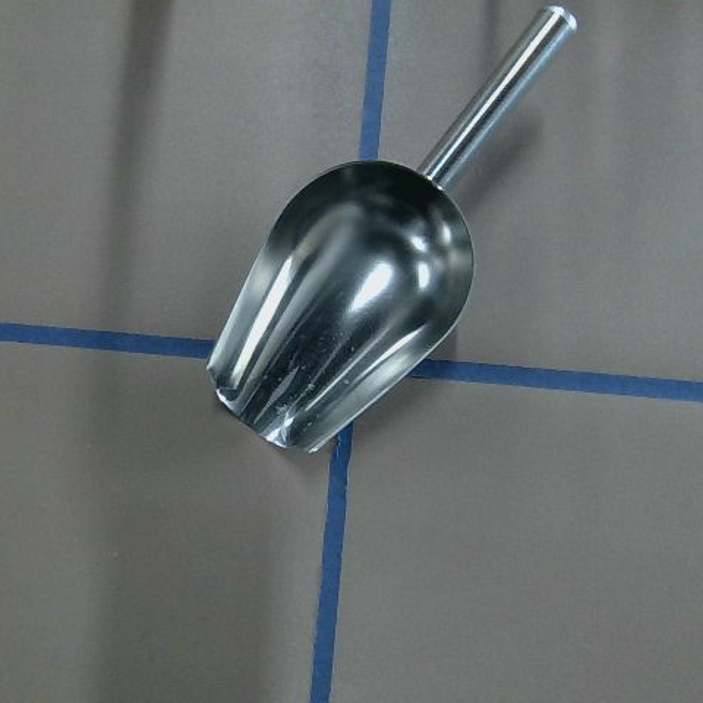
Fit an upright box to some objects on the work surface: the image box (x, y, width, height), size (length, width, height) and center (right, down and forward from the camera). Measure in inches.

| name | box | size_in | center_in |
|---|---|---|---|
| metal scoop | [208, 7, 368, 444] | [9.3, 3.6, 2.1] | [0.9, -2.2, 13.1] |

